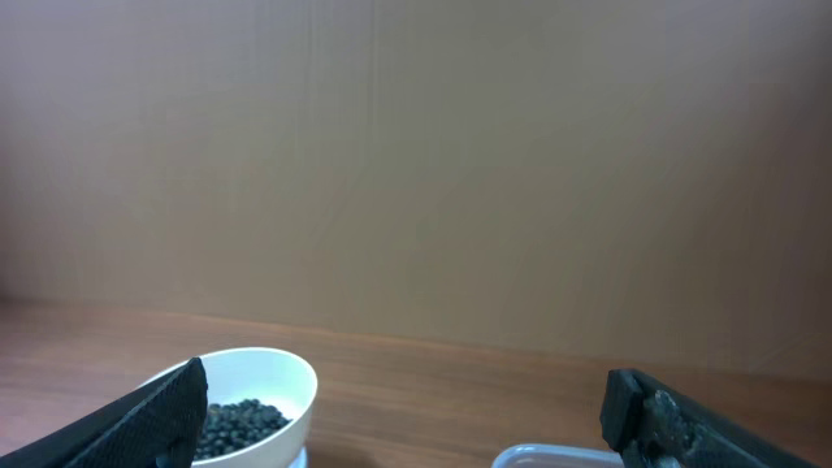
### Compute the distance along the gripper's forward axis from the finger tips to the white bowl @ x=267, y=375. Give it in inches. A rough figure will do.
11

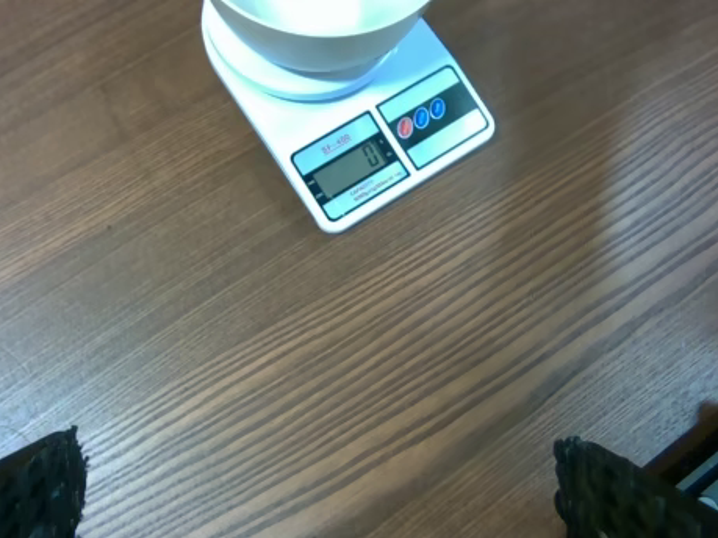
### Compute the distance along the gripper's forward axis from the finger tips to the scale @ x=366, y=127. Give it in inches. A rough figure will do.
12

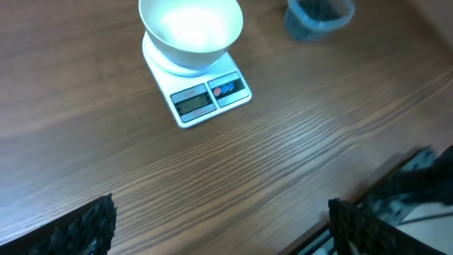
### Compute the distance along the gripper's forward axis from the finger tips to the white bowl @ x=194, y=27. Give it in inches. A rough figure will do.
16

